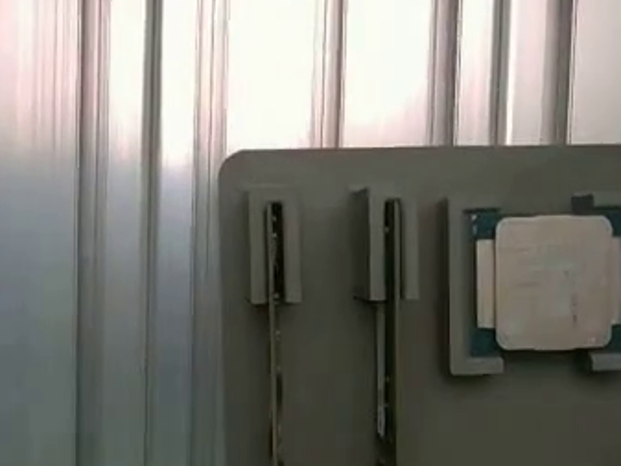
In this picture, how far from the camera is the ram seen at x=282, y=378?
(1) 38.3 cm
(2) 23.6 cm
2

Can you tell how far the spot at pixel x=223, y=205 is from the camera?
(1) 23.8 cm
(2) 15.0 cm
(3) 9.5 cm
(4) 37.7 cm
1

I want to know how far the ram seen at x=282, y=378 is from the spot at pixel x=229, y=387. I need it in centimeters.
1.8 cm

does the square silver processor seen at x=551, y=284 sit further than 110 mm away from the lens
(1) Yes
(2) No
1

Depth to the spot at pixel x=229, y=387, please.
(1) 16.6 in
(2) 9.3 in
2

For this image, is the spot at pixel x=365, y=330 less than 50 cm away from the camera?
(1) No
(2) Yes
2

